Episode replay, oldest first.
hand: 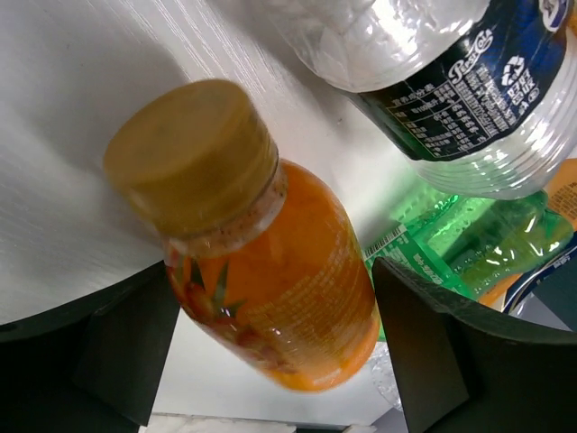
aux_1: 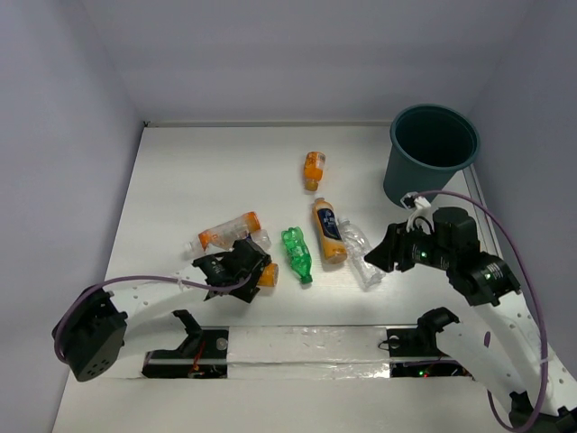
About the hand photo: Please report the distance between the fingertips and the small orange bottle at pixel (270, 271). ~5.6 cm
